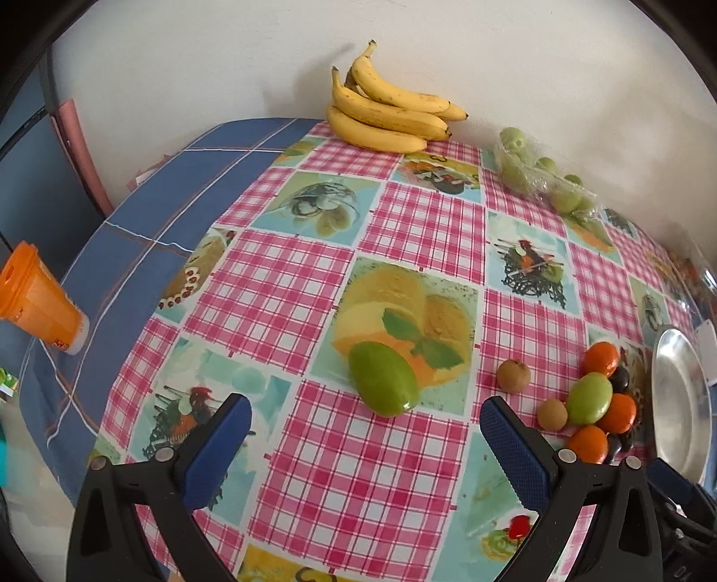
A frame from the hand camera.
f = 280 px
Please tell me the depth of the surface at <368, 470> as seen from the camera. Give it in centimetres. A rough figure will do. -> 16
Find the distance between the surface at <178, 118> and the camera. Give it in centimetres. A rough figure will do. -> 46
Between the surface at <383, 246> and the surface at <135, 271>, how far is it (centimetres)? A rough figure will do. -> 29
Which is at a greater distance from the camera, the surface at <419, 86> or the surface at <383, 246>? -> surface at <419, 86>
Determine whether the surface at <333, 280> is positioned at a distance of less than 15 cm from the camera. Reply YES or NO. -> NO
